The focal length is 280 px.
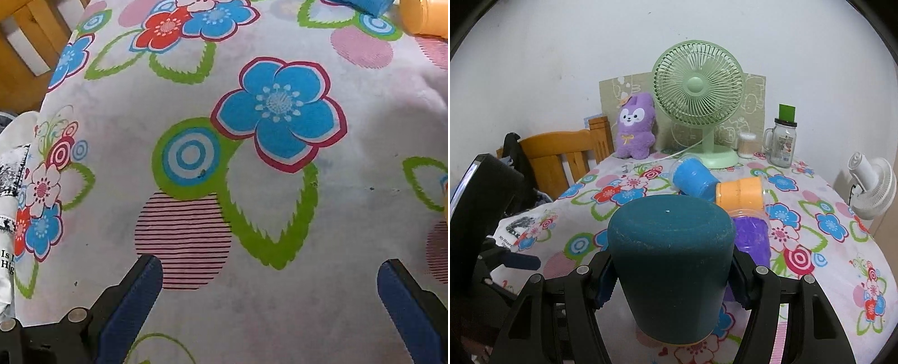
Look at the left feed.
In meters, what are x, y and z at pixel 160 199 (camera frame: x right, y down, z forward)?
(-0.039, 0.011, 0.166)

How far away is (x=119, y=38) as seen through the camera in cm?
24.9

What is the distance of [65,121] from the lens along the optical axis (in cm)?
21.3

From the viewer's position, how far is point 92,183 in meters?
0.181

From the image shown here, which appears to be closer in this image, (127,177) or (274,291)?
(274,291)

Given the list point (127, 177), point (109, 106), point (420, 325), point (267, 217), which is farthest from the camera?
point (109, 106)

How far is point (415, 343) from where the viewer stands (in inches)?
2.52

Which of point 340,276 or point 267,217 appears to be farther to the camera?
point 267,217

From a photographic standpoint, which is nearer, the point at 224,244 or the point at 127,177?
the point at 224,244

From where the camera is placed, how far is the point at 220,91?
0.630 ft

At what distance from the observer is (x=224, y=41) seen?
21.6 centimetres

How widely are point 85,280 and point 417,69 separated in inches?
11.28

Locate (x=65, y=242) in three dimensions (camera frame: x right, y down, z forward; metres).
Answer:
(-0.110, 0.041, 0.166)

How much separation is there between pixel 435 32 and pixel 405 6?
0.123 ft

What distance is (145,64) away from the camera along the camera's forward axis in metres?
0.220

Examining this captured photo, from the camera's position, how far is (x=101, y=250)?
0.160 meters

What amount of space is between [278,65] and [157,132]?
0.331 feet

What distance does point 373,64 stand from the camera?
0.595ft

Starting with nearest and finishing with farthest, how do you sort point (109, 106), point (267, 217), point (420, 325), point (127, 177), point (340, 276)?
point (420, 325) < point (340, 276) < point (267, 217) < point (127, 177) < point (109, 106)

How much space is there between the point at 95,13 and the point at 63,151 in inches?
8.58

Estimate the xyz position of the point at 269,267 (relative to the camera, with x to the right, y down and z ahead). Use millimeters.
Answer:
(23, 45, 140)

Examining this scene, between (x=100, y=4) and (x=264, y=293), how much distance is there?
15.53 inches

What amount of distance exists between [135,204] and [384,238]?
0.482 feet
